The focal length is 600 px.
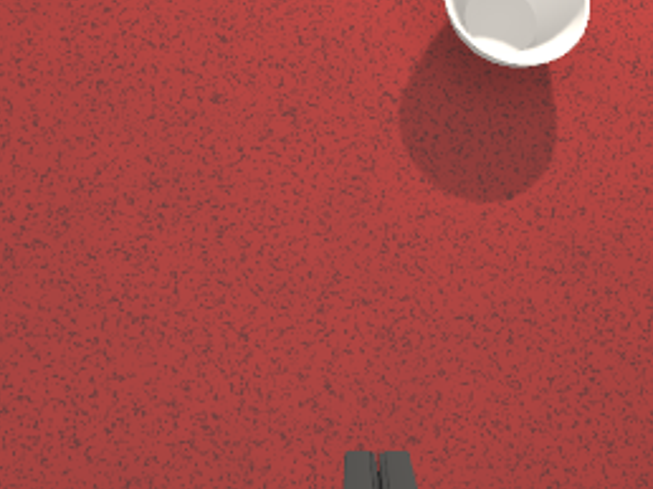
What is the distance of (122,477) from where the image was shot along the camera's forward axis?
1.119 feet

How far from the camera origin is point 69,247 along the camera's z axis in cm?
37.6

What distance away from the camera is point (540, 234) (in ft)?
1.36

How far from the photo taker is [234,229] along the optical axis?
39.1cm

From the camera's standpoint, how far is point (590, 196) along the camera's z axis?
426 mm

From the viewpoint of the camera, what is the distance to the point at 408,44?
0.44 meters
